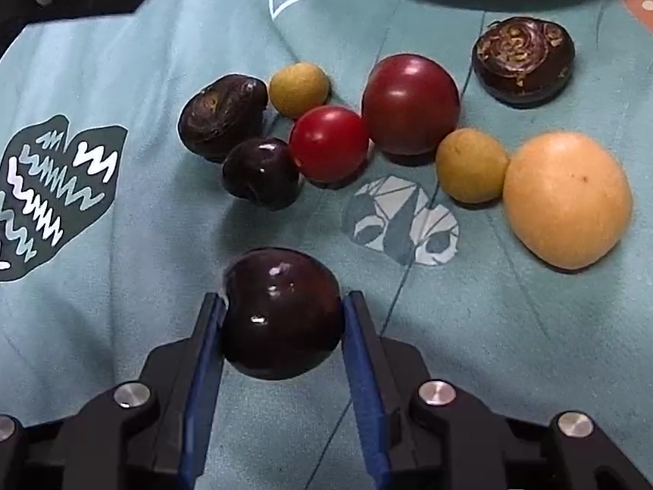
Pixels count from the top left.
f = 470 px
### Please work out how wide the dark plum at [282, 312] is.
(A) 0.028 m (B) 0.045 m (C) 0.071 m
(A)

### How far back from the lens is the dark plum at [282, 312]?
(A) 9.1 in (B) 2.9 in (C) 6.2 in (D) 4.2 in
(D)

